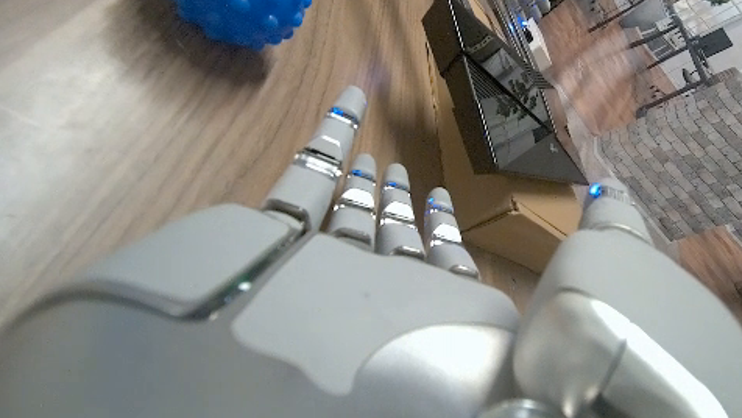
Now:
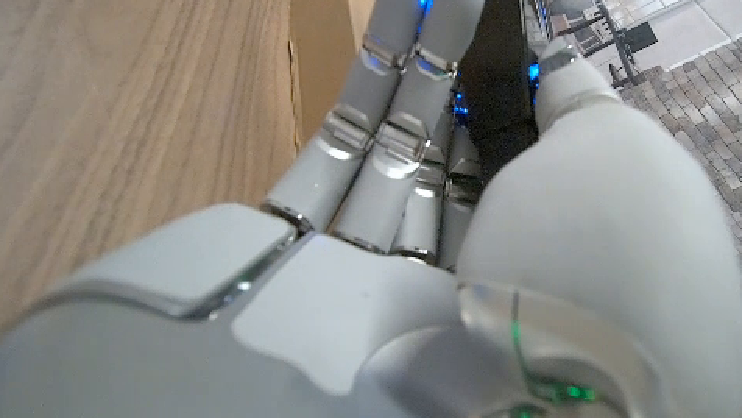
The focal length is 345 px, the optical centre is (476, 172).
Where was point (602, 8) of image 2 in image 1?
[675, 19]
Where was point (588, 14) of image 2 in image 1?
[661, 25]
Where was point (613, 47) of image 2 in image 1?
[686, 53]
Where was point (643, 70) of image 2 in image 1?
[716, 73]
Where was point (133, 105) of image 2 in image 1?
[366, 67]
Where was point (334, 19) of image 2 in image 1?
hidden
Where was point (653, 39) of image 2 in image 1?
[728, 43]
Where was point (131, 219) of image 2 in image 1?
[371, 123]
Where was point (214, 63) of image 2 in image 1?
[393, 51]
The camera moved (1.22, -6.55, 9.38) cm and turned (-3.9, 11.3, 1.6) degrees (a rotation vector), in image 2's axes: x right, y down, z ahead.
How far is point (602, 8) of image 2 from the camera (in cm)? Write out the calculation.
In image 1: (675, 19)
Lens distortion: small, but non-square pixels can throw off triangulation
Depth ≈ 80.9 cm
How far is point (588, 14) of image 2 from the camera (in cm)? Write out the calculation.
In image 1: (661, 25)
Lens distortion: small, but non-square pixels can throw off triangulation
Depth ≈ 81.8 cm
